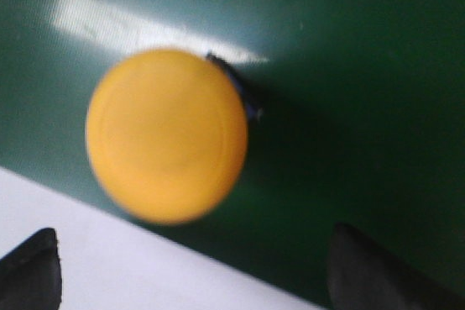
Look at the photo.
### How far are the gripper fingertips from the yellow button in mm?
That's about 42 mm.

